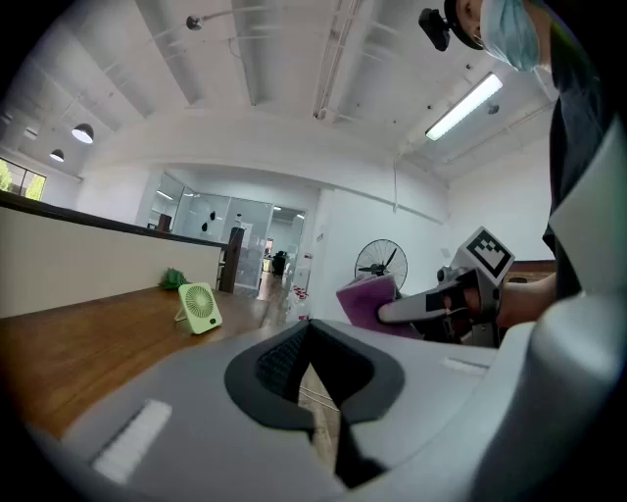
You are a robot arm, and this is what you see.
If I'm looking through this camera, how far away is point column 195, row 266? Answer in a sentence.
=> From where the picture was taken, point column 195, row 266 is about 90.8 centimetres away.
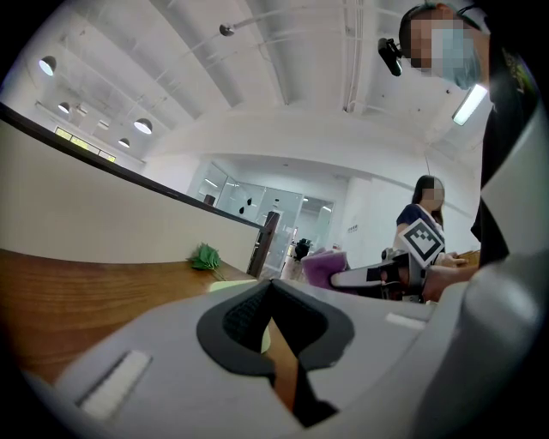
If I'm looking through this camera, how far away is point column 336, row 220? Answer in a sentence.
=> From where the picture was taken, point column 336, row 220 is about 317.2 centimetres away.
